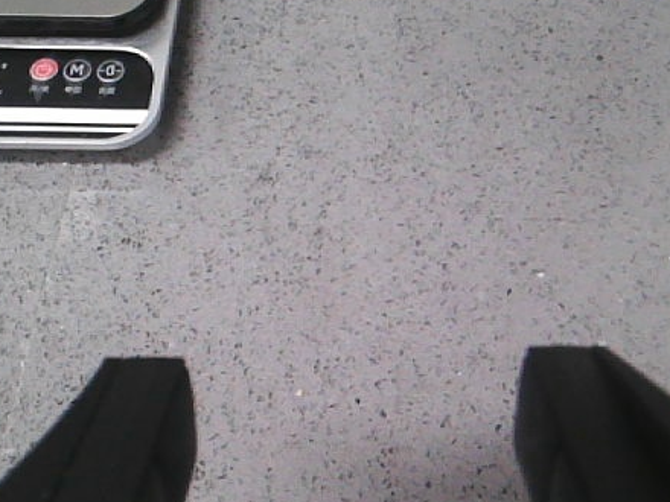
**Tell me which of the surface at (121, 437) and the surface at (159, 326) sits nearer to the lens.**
The surface at (121, 437).

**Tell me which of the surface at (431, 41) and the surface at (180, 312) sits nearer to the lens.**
The surface at (180, 312).

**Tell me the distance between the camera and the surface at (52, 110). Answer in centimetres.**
31.9 cm.

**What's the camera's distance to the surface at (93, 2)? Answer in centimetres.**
32.7 cm.

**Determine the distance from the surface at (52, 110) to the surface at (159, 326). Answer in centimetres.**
10.5 cm.

